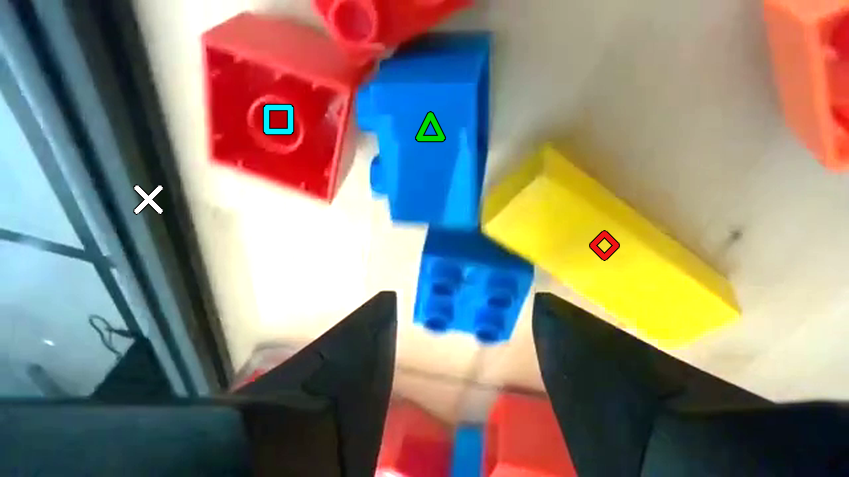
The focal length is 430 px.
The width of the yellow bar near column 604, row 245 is 26 millimeters.
